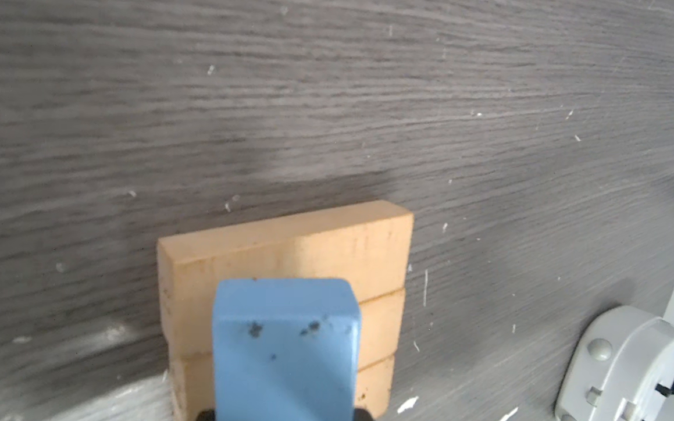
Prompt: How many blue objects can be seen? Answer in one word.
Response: One

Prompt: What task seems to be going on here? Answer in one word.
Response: Stacking

Prompt: Give me the difference in range between the spot at (242, 80) and the spot at (53, 25), the first being farther. Roughly is fine.
Response: 1 in

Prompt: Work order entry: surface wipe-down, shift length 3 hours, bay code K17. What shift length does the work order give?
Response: The work order gives a shift length of 3 hours.

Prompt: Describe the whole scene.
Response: A light blue block with dark worn spots is at the bottom of the view, in front of a pile of pale wooden blocks. They are on a dark grey wood-grain surface scattered with small white specks and scratches. Part of a white plastic object with rounded edges shows at the lower right.

